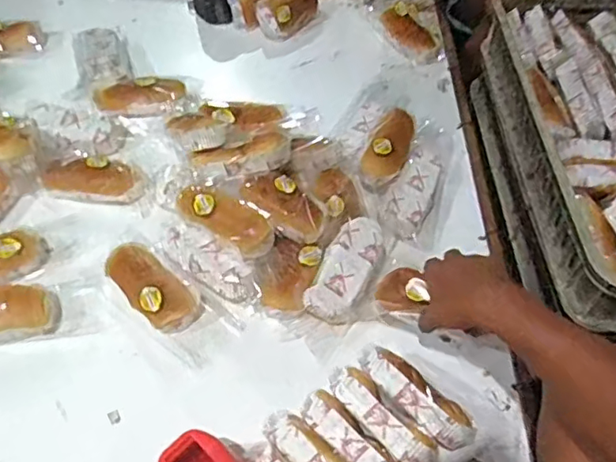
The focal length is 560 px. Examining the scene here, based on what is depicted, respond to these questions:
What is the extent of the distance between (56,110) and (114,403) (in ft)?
1.667

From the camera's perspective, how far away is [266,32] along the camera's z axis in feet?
3.819

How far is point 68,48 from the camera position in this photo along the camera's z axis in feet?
3.733

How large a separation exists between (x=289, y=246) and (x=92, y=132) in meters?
0.408

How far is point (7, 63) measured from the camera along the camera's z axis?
1.121m

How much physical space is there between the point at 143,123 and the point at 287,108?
0.237 m

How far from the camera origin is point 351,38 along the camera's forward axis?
114.0 cm

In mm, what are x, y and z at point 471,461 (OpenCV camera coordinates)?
(191, 268, 628)

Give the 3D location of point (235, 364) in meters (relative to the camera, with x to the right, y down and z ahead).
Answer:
(-0.091, 0.170, 0.714)

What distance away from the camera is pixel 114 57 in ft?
3.435

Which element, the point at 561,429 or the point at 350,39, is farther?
the point at 350,39

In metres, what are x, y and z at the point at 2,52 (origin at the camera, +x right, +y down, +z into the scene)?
(-0.562, -0.327, 1.116)

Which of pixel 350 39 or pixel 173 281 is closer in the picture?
pixel 173 281

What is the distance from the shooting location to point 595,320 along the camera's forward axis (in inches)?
25.85

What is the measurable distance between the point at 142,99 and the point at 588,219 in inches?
28.54

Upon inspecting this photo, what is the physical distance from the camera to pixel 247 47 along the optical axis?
1.169 m

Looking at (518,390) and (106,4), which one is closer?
(518,390)

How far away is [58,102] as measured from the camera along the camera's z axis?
95.8 centimetres

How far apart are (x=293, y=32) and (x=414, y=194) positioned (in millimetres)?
505

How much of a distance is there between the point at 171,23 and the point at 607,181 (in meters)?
0.903

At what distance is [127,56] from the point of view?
1.099 m

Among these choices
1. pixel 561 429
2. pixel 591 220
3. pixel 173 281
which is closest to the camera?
pixel 561 429

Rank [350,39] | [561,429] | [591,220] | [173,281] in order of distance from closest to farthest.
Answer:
[561,429] → [591,220] → [173,281] → [350,39]
